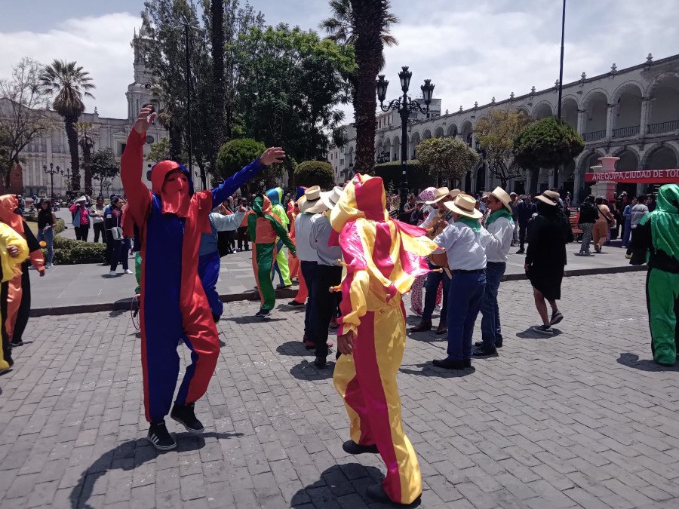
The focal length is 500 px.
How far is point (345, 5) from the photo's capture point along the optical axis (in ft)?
74.3

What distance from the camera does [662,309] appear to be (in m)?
5.50

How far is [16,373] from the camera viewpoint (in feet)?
17.5

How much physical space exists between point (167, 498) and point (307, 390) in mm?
1935

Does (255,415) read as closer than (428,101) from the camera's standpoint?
Yes

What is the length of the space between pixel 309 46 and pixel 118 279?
2096cm

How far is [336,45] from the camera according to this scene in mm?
27859

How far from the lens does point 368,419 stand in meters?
3.15

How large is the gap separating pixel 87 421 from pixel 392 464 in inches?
108

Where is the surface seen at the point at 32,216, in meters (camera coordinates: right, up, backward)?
(-17.41, 2.14, -28.17)

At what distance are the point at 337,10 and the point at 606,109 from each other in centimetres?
2423

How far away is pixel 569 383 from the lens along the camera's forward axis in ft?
16.5

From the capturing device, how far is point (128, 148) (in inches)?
128

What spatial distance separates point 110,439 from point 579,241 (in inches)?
786

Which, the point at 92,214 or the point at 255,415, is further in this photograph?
the point at 92,214

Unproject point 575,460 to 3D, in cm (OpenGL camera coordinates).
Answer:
(167, -145, -351)

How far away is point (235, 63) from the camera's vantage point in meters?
30.8

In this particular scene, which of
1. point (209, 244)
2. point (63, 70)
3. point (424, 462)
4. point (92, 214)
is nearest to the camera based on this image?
point (424, 462)

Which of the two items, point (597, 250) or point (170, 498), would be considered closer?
point (170, 498)

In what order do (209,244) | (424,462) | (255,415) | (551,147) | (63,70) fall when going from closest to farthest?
(424,462) < (255,415) < (209,244) < (551,147) < (63,70)

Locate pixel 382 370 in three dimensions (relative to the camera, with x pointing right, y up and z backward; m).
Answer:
(0.26, -0.70, -2.98)

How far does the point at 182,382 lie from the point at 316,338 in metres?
1.97

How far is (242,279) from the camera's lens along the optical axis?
10.9 m
